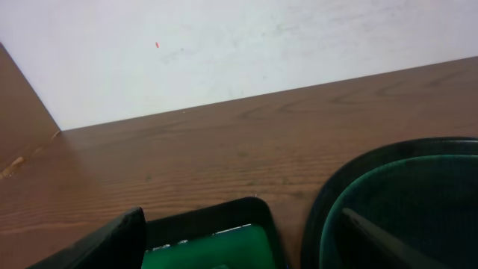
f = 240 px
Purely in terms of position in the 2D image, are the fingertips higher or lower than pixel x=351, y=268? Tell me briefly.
The fingertips are higher in the 2D image.

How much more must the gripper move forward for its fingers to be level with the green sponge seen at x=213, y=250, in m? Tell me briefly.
Around 0.116 m to go.

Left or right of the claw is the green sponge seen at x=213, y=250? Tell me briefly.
For the green sponge seen at x=213, y=250, it's left.

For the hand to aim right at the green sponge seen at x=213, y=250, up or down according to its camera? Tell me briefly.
Down.

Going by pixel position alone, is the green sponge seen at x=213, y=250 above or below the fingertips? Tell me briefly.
The green sponge seen at x=213, y=250 appears below the fingertips in the photo.

